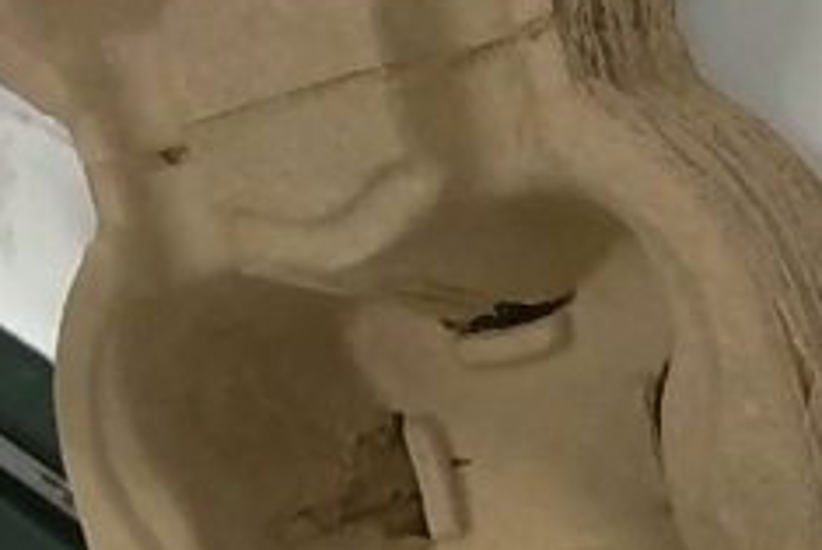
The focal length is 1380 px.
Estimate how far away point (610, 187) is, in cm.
14.7
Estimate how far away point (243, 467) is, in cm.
19.5
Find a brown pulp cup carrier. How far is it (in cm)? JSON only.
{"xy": [484, 439], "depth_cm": 20.6}
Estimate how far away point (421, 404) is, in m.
0.207
